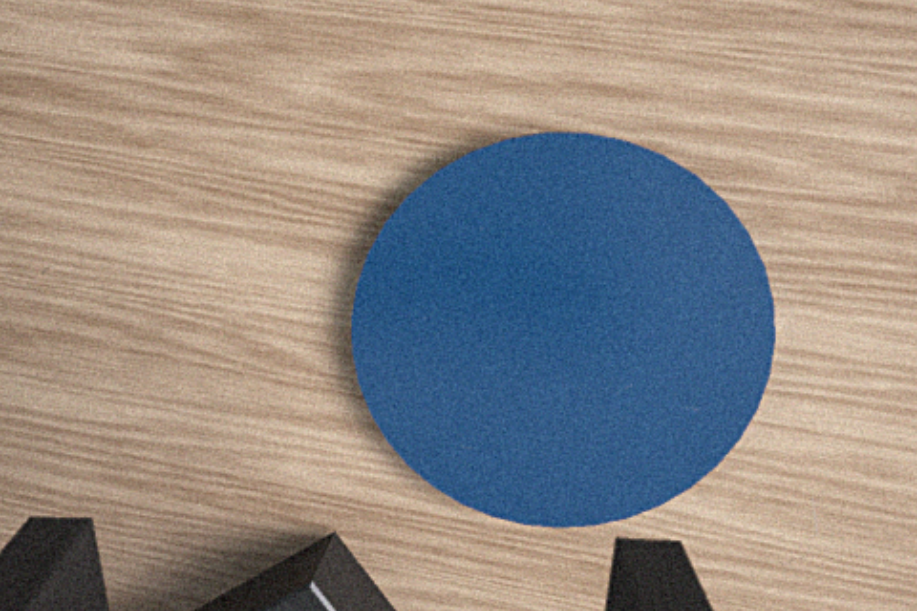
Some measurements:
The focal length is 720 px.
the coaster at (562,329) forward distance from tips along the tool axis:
6.7 centimetres
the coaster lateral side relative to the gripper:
Right
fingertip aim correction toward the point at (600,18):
Right by 4.2 centimetres, then up by 7.3 centimetres
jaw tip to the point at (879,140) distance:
12.8 centimetres
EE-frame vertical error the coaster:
Up by 1.1 centimetres
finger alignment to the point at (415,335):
Right by 0.6 centimetres, then up by 0.8 centimetres
